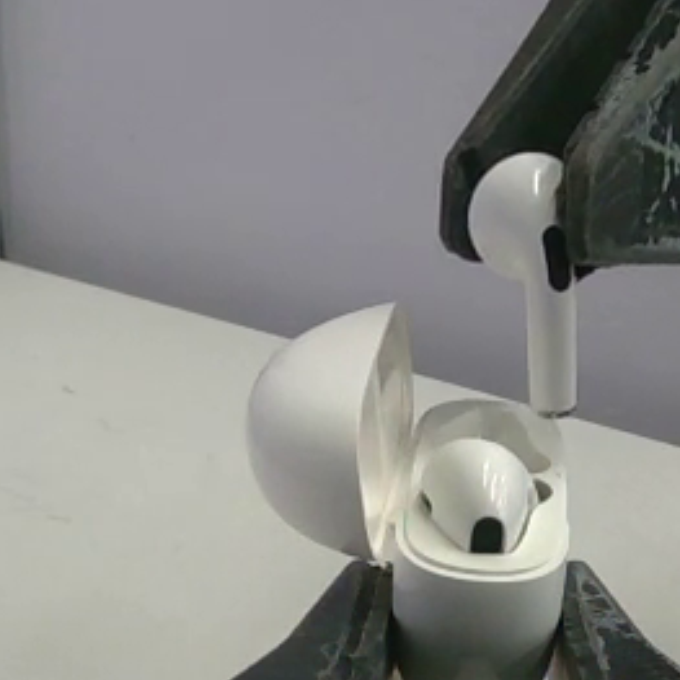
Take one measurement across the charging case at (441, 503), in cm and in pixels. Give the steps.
Actual size: about 4.8 cm
Opposite edges: (312, 331), (549, 645)
Apparent size = sqrt((549 - 312)^2 + (645 - 331)^2) = 393 px
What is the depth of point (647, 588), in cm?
58.5
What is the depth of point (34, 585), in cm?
49.8
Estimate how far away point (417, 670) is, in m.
0.120
